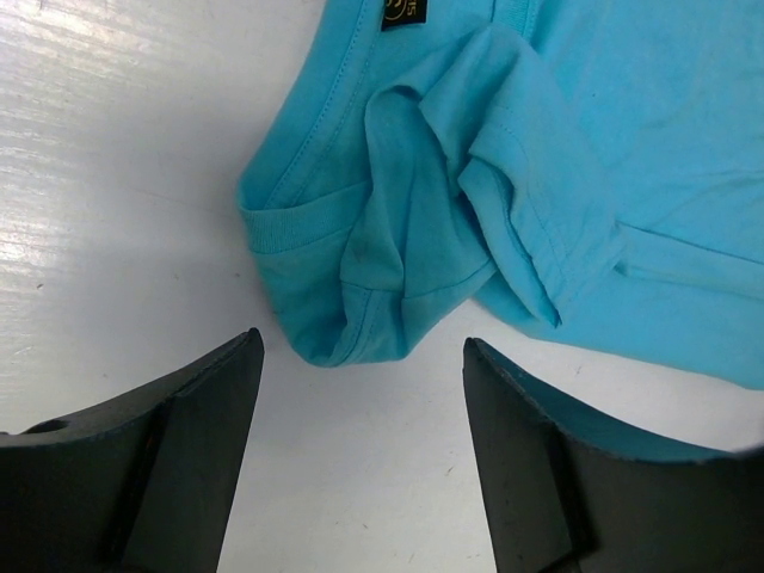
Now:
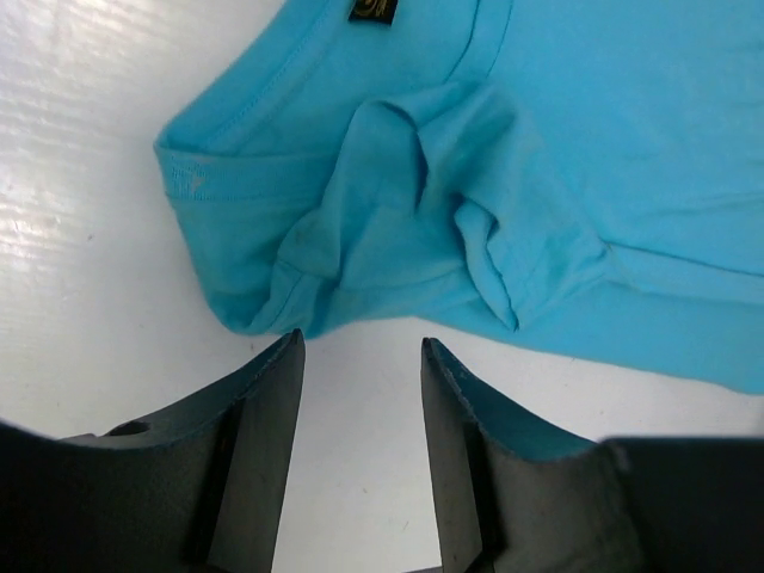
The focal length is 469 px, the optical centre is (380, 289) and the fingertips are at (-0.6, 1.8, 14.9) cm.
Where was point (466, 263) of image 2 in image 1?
[486, 243]
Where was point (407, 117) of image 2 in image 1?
[412, 93]
